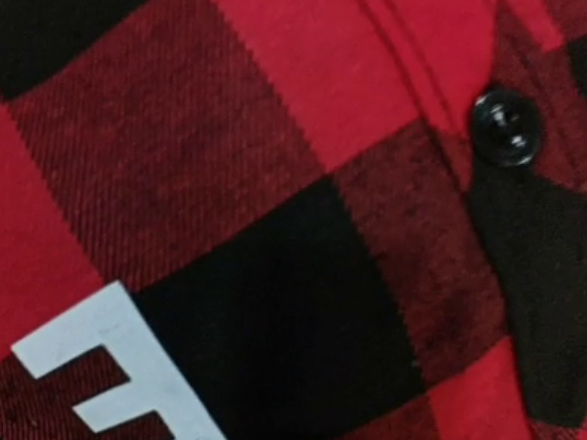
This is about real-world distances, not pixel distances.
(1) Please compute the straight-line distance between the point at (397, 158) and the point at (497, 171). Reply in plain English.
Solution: The actual distance between the point at (397, 158) and the point at (497, 171) is close to 1.8 centimeters.
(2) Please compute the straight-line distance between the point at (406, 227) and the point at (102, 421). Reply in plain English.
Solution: The actual distance between the point at (406, 227) and the point at (102, 421) is close to 6.0 centimeters.
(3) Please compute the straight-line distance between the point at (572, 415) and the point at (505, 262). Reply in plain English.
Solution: The actual distance between the point at (572, 415) and the point at (505, 262) is close to 3.3 centimeters.
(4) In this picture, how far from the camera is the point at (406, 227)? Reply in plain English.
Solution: Relative to the camera, the point at (406, 227) sits at a depth of 8.0 centimeters.
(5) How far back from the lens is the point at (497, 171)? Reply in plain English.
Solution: In camera coordinates, the point at (497, 171) has a depth of 8.1 centimeters.
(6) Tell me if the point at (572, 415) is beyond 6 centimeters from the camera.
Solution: Yes
